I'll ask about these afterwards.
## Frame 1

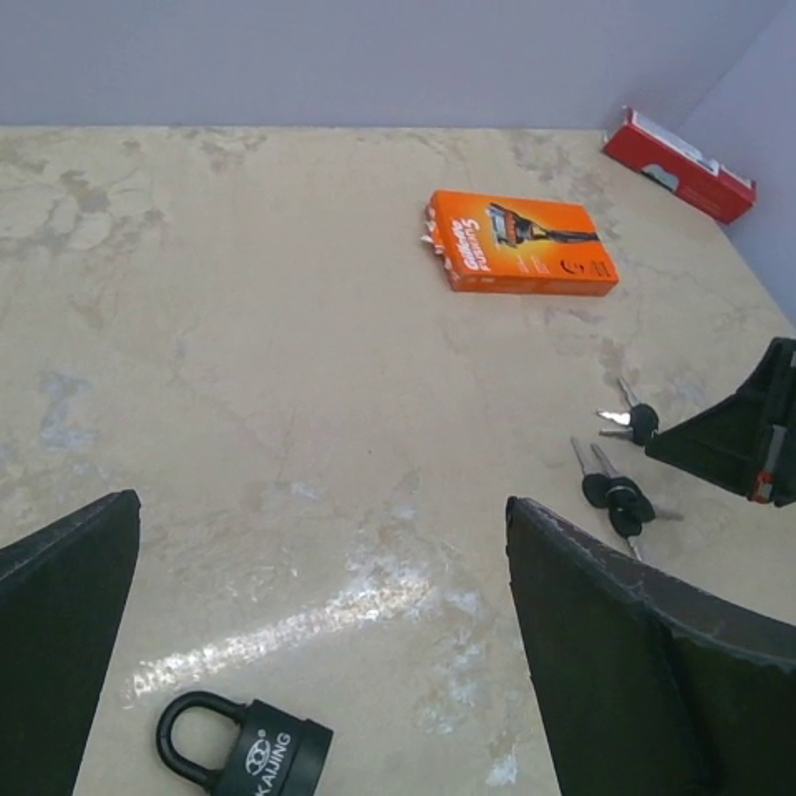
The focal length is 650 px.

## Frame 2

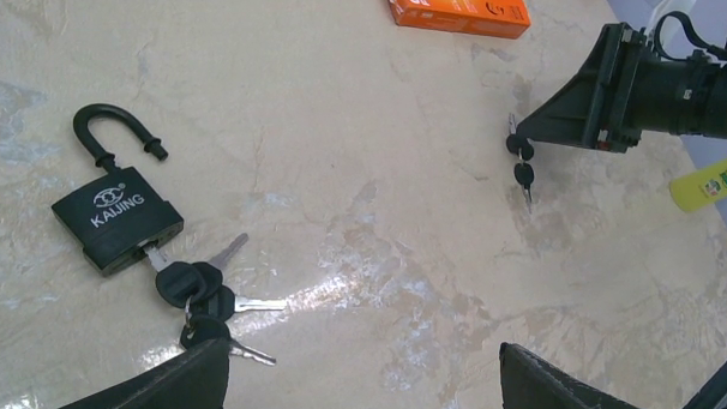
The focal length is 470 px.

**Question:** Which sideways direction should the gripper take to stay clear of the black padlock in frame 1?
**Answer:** right

